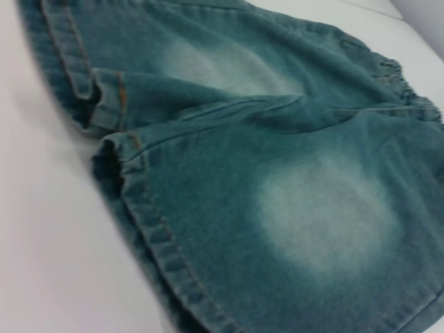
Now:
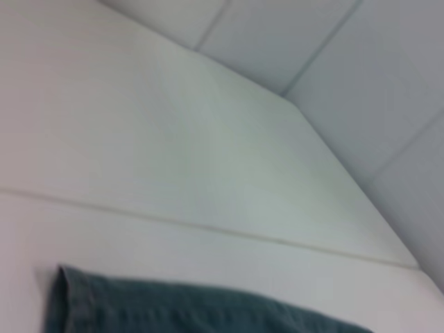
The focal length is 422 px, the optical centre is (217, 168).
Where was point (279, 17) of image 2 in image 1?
out of view
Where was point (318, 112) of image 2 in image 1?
out of view
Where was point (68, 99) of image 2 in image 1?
out of view
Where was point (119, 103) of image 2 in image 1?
out of view
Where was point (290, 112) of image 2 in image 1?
out of view
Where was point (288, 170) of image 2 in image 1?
out of view
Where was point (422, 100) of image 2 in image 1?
out of view
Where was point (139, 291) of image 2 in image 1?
out of view
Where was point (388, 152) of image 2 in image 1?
out of view
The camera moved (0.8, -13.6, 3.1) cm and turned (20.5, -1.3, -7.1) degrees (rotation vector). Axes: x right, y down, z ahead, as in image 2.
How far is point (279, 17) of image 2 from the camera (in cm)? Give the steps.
Match in image 1: out of view, so can't triangulate
Depth by eye: about 108.8 cm
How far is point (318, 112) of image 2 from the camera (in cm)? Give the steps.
Match in image 1: out of view, so can't triangulate
Depth by eye: about 122.9 cm
